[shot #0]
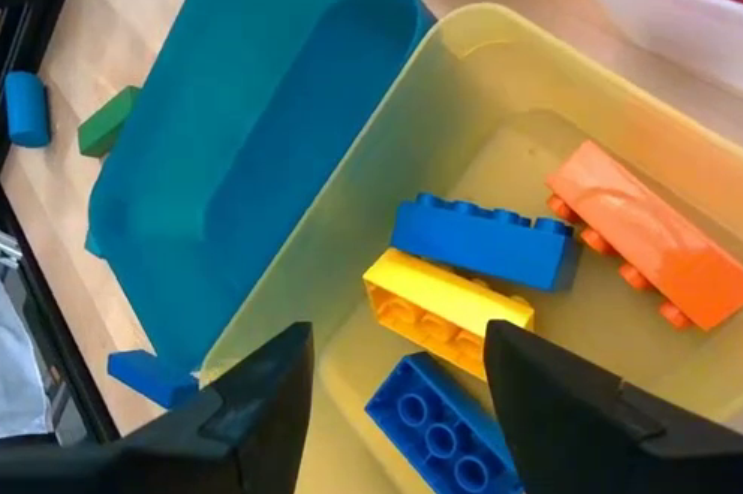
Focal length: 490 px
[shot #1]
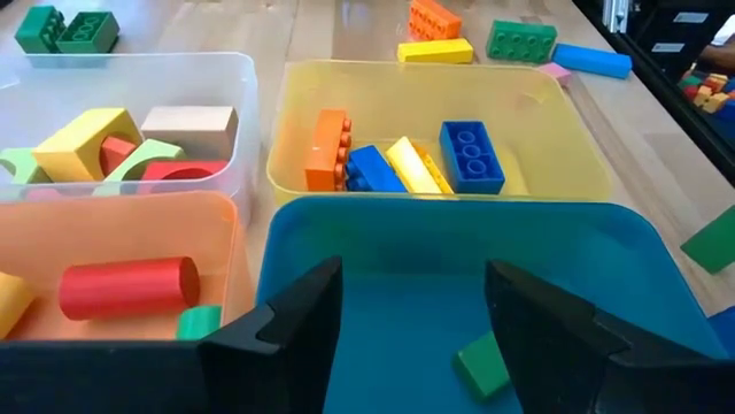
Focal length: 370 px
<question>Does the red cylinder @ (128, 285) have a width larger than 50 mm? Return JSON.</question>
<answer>{"value": false}</answer>
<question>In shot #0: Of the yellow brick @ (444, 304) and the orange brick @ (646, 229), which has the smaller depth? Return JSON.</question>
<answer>{"value": "orange brick"}</answer>
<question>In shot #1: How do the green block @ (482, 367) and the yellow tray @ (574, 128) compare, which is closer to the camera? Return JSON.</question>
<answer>{"value": "green block"}</answer>
